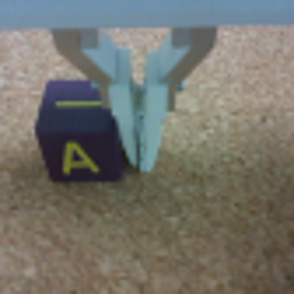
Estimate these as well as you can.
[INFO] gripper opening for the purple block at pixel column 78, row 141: 3.2 centimeters
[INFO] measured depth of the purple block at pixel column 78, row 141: 15.3 centimeters
